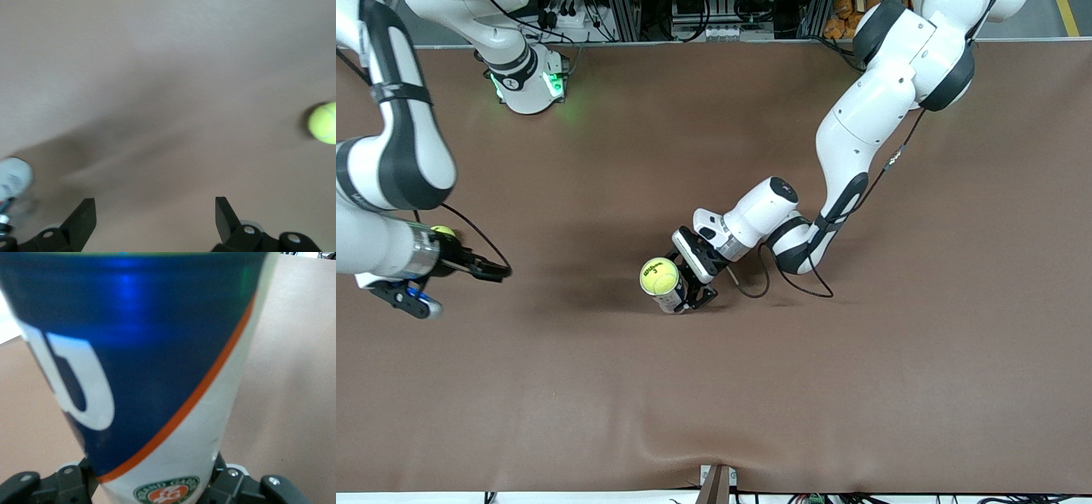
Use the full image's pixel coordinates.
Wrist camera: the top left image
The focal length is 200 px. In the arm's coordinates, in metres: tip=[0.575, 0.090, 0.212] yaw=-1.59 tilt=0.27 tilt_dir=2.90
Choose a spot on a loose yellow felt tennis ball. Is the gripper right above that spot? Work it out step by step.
Loose yellow felt tennis ball: pixel (323, 122)
Going straight down, the gripper lands at: (168, 116)
Error right in the picture ≈ 0.239 m
Error up in the picture ≈ 0.009 m (measured in the arm's xy plane; from this camera angle, the point appears below the landing spot)
Picture right, in the arm's axes = (cos(yaw), sin(yaw)) = (cos(-1.59), sin(-1.59)) = (-0.019, -1.000)
Picture up, in the arm's axes = (-sin(yaw), cos(yaw)) = (1.000, -0.019)
Move = error right × picture right + error up × picture up = 0.239 × (-0.019, -1.000) + 0.009 × (1.000, -0.019) = (0.004, -0.239) m
New position = tip + move = (0.575, 0.090) + (0.004, -0.239) = (0.579, -0.149) m
Length of the move = √(0.004² + (-0.239)²) = 0.239 m
Lined up (within 0.02 m)? 0.239 ≥ 0.02, so no
